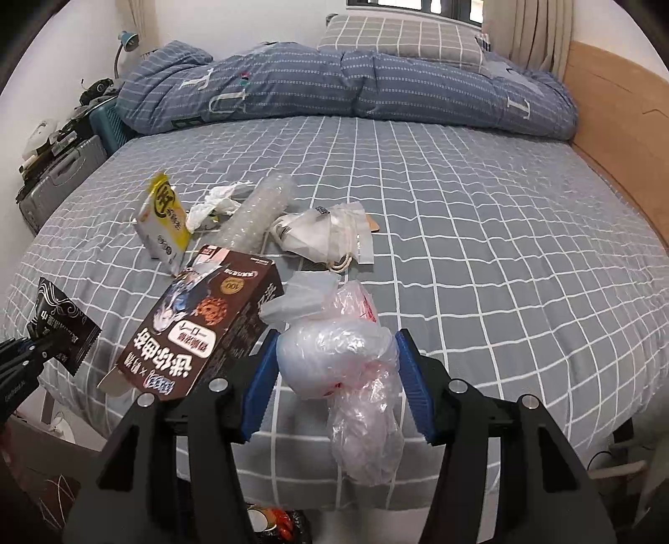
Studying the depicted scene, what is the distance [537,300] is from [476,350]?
118 mm

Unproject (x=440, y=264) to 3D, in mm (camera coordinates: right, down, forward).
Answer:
(113, -10, 277)

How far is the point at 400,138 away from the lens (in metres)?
0.572

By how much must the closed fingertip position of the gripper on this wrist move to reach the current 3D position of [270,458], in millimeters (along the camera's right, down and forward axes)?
(-53, 99, 18)

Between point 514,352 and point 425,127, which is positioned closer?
point 514,352

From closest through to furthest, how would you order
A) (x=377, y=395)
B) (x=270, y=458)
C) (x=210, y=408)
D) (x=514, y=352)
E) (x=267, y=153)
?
(x=210, y=408) < (x=377, y=395) < (x=270, y=458) < (x=514, y=352) < (x=267, y=153)

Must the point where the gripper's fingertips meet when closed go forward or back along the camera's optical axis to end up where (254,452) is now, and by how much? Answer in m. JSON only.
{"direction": "forward", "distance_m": 0.019}

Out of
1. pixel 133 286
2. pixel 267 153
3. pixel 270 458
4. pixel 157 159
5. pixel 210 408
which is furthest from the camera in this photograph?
pixel 157 159

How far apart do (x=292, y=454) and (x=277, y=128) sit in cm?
72.5

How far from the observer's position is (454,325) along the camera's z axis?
22.7cm

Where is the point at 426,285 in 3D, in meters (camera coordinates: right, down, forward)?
(0.089, 0.013, 0.258)

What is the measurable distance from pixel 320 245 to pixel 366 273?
0.056 meters

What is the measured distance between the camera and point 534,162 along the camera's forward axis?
1.801 feet

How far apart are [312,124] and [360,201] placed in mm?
434

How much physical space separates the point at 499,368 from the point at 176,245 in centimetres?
37.8

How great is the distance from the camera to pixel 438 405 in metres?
0.066

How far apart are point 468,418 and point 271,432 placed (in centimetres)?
15.1

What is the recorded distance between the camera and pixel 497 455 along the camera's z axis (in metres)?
0.144

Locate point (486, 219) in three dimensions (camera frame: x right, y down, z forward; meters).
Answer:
(0.216, -0.080, 0.335)

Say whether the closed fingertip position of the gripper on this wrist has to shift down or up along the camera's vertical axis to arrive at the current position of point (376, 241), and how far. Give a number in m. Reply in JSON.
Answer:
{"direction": "up", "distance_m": 0.073}

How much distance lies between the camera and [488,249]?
0.295 meters

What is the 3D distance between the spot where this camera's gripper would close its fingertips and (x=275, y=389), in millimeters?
87

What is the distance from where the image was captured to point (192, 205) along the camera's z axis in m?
0.357

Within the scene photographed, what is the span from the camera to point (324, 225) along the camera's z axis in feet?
0.839

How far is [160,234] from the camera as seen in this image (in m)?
0.240

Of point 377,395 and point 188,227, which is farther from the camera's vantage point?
point 188,227
